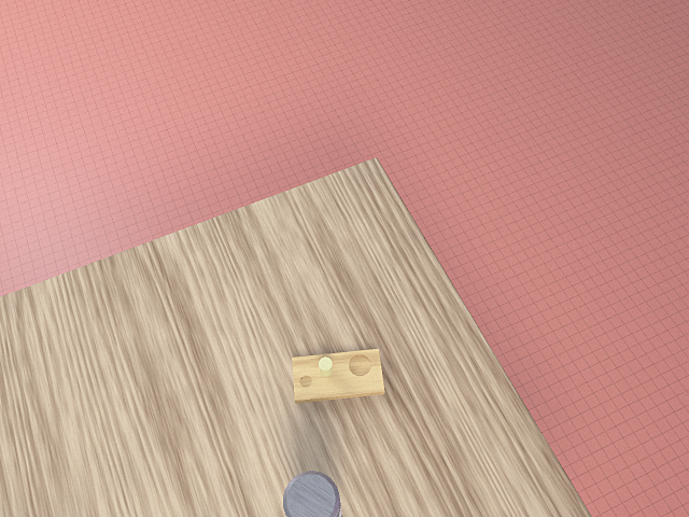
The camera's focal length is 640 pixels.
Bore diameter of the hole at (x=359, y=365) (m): 0.027 m
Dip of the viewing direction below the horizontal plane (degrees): 61°
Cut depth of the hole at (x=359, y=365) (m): 0.006 m
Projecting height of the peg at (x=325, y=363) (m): 0.023 m
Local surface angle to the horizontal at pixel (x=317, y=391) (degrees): 0°
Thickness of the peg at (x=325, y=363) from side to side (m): 0.016 m
